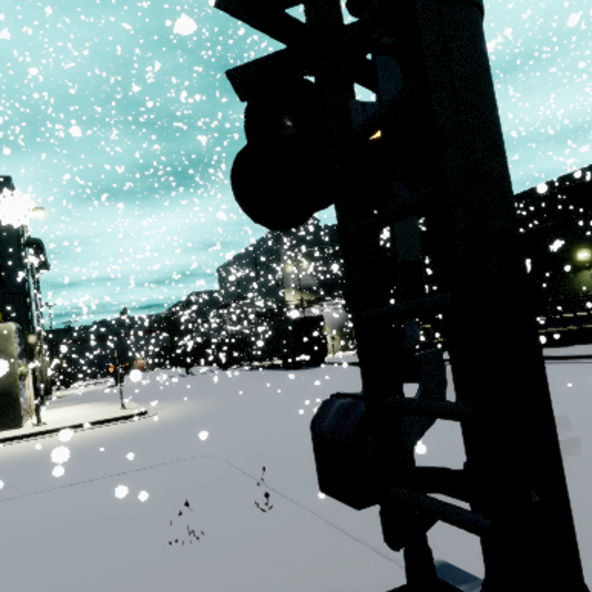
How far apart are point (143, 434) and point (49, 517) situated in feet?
29.9

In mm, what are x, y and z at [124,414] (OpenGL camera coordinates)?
(-7462, -5194, -20818)

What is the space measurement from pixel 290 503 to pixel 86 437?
13484 millimetres

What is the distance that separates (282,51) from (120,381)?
2202 centimetres

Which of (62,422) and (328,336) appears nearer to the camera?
(62,422)

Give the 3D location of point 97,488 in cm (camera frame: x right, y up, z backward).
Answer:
(-373, -361, -891)

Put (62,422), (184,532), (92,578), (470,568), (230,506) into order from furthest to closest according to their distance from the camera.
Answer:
(62,422) → (230,506) → (184,532) → (92,578) → (470,568)

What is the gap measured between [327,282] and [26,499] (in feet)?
163

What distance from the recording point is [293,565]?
480 cm

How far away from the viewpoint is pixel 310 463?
9696 mm

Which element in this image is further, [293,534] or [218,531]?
[218,531]

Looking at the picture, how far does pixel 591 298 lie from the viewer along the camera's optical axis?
2440 centimetres

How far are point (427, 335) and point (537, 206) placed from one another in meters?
13.9

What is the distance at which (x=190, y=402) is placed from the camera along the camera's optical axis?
25.0m

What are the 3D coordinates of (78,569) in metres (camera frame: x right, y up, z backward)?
(-2.46, -3.09, -5.35)

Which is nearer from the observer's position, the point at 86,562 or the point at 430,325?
the point at 86,562

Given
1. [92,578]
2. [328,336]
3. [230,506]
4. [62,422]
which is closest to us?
[92,578]

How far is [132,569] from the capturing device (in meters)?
5.18

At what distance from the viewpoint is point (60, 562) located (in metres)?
5.64

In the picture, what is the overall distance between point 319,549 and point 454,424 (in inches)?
289

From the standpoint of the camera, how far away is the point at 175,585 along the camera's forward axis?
4.70 metres

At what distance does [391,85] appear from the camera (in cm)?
422

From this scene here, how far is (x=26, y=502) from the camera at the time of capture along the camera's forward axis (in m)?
8.58
